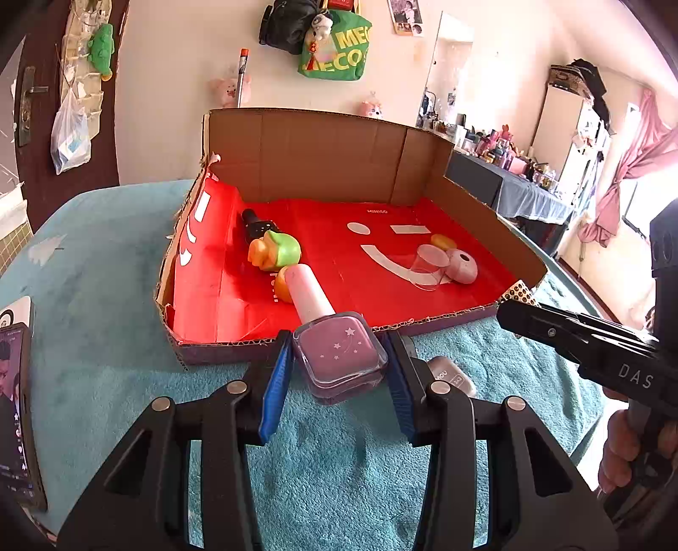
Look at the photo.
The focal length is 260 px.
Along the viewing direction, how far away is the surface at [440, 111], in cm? 137.7 cm
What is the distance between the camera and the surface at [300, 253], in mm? 246 mm
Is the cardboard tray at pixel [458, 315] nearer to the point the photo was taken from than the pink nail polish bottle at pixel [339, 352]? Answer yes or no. No
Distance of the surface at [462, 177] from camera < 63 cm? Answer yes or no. No
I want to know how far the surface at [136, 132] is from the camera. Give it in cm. 91.2 cm
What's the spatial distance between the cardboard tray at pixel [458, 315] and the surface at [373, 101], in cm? 143.4 cm
